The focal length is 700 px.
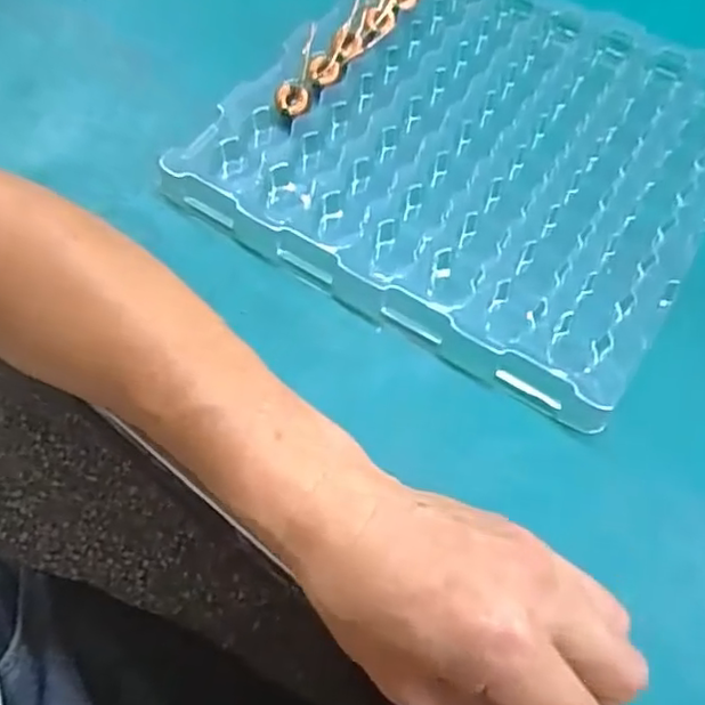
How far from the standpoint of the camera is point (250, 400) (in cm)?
27.8

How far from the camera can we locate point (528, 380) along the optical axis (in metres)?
0.37

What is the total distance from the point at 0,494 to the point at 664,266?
987 millimetres

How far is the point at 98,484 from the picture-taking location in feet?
3.45

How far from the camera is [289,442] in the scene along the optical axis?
271 millimetres

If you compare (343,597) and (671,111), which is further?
(671,111)

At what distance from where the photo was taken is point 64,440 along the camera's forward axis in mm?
1071

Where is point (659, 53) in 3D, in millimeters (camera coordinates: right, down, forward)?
(207, -202, 479)

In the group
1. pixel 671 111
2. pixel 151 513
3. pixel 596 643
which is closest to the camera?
pixel 596 643

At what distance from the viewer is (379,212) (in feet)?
1.32

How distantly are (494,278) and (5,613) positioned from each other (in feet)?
1.11

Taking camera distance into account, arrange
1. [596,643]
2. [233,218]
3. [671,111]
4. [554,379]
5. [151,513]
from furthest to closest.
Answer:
[151,513], [671,111], [233,218], [554,379], [596,643]

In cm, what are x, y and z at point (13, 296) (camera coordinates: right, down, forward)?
(-15.0, -2.5, 30.6)

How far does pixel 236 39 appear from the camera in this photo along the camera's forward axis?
498mm

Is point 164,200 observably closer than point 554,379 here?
No

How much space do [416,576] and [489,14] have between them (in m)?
0.42

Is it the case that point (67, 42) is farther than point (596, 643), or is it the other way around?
point (67, 42)

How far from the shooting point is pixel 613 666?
0.24 metres

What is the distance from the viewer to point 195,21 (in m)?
0.52

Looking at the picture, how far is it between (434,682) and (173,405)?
5.41 inches

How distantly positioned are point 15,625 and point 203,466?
8.37 inches

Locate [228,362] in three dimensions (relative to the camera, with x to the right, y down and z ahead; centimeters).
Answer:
(-5.2, 0.4, 29.1)

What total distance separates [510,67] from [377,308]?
204mm
